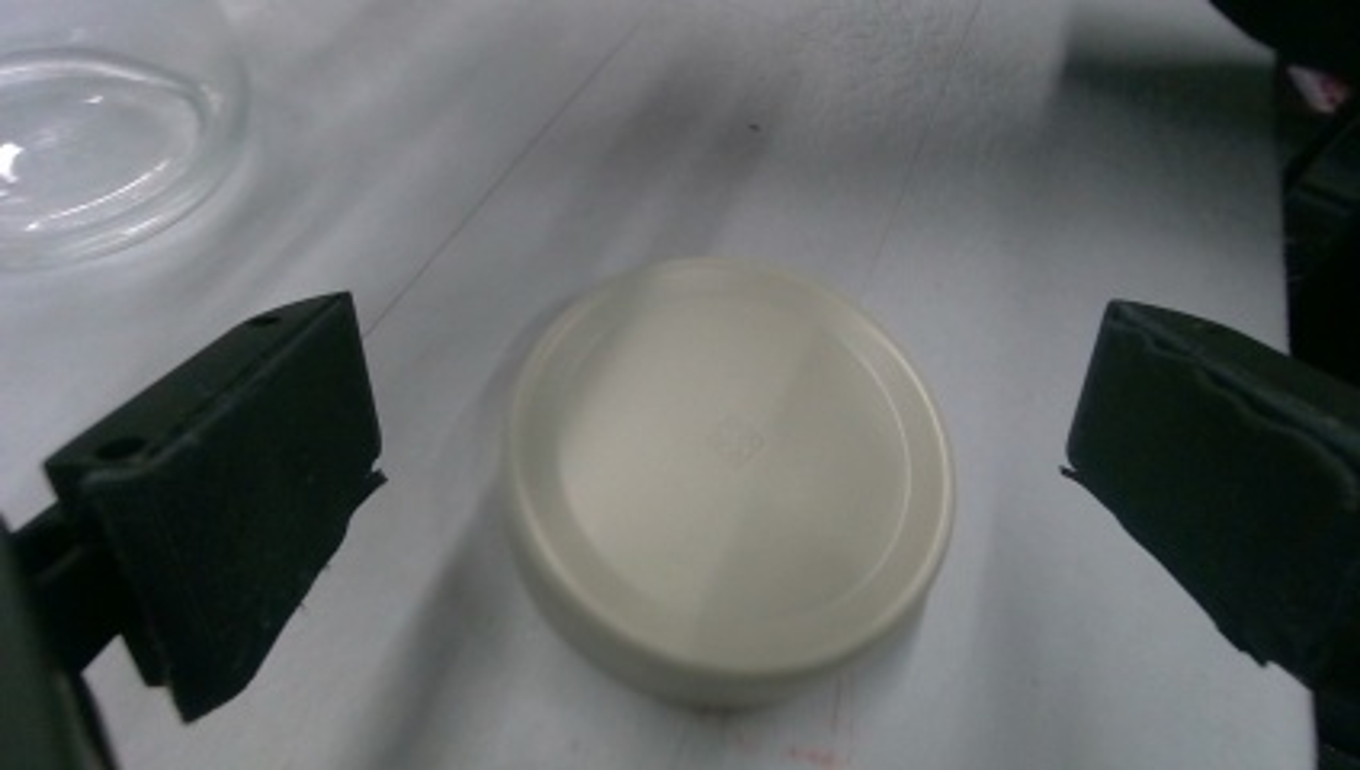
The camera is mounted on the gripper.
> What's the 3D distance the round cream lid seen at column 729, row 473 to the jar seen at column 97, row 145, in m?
0.166 m
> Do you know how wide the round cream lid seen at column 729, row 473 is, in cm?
8.2 cm
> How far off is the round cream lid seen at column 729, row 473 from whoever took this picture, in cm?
12.2 cm
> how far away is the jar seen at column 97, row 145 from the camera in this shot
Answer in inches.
6.3 in
